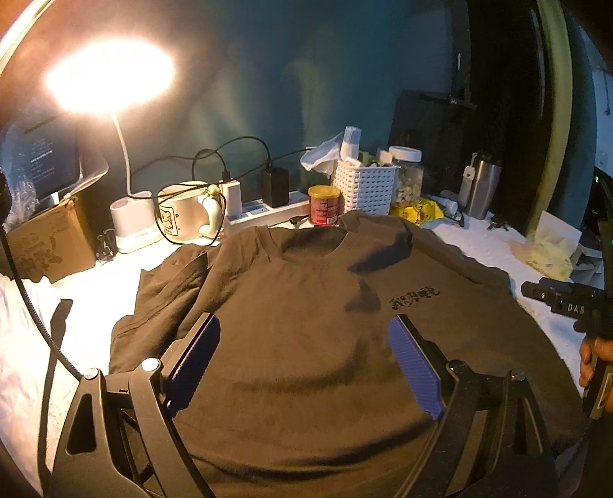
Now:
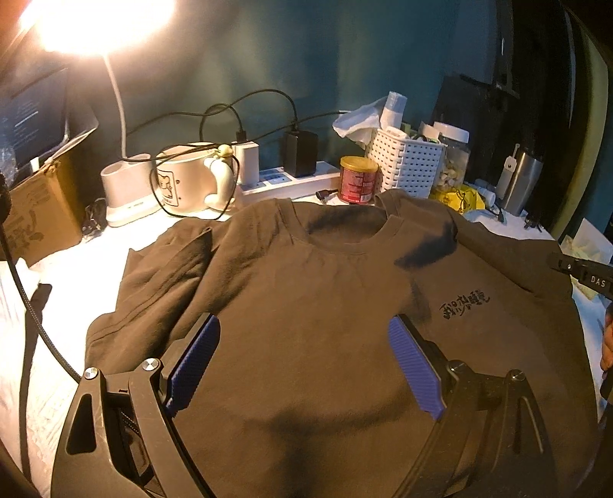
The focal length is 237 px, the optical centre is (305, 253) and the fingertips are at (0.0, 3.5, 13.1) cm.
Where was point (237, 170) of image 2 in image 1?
[224, 204]
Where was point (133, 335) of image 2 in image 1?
[150, 328]
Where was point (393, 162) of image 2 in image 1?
[351, 187]
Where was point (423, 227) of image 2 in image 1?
[376, 239]
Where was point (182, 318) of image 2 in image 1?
[187, 316]
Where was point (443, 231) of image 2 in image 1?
[395, 241]
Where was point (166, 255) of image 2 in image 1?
[172, 272]
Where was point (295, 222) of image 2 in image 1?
[271, 244]
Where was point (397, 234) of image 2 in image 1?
[351, 247]
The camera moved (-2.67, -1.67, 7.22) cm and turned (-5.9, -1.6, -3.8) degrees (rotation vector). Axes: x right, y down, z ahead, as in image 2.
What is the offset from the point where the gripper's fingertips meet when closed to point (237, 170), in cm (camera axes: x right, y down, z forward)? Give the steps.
In image 1: (224, 204)
Lens distortion: small
Without the rotation = (224, 204) rotated by (5.9, 1.6, 3.8) degrees = (233, 173)
Parallax in x = 233 - 237 = -4 px, too small to triangulate
Depth by eye ~ 28.2 cm
Right of the camera ~ -8.7 cm
Down from the camera ~ -10.7 cm
From the fingertips = (right, down, depth) - fingertips = (-8.7, -10.7, 28.2) - (0.0, 3.5, 13.1) = (-8.7, -14.2, 15.1) cm
If I closed now, would that point be between the fingertips? no
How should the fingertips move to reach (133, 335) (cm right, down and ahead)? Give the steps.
In image 1: (150, 328)
Lens distortion: too large to triangulate
Depth by eye ~ 13.9 cm
Right of the camera ~ -13.3 cm
Down from the camera ~ 6.3 cm
From the fingertips = (right, down, depth) - fingertips = (-13.3, 6.3, 13.9) - (0.0, 3.5, 13.1) = (-13.3, 2.8, 0.8) cm
If I closed now, would that point be between the fingertips? no
